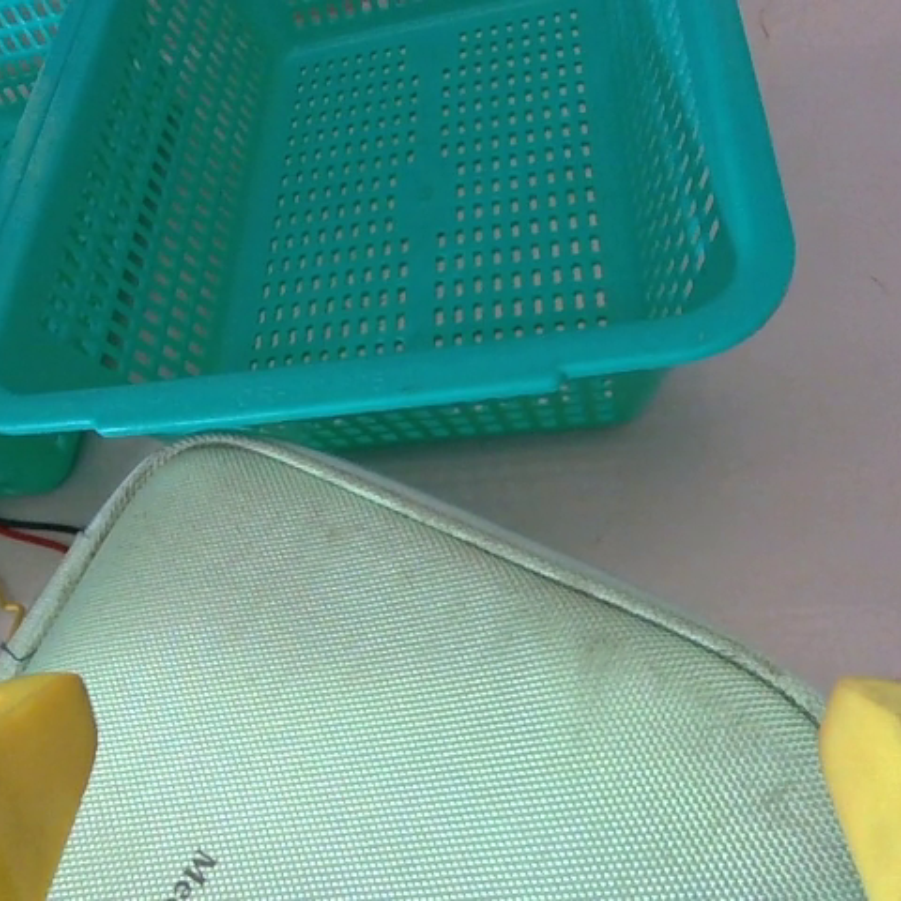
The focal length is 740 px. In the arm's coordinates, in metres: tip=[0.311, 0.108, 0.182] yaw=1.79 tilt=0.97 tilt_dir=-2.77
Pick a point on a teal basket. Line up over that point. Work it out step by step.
Teal basket: at (331, 224)
Going straight down, the gripper lands at: (536, 767)
Offset right in the picture ≈ -0.101 m
Offset up in the picture ≈ 0.264 m
Picture right, in the arm's axes = (cos(yaw), sin(yaw)) = (cos(1.79), sin(1.79)) = (-0.217, 0.976)
Picture up, in the arm's axes = (-sin(yaw), cos(yaw)) = (-0.976, -0.217)
Move = offset right · picture right + offset up · picture up = -0.101 · (-0.217, 0.976) + 0.264 · (-0.976, -0.217) = (-0.236, -0.156) m
Goal = tip + move = (0.311, 0.108) + (-0.236, -0.156) = (0.075, -0.048) m
Distance to move = √((-0.236)² + (-0.156)²) = 0.283 m
Already lined up (within 0.02 m)? 0.283 ≥ 0.02, so no
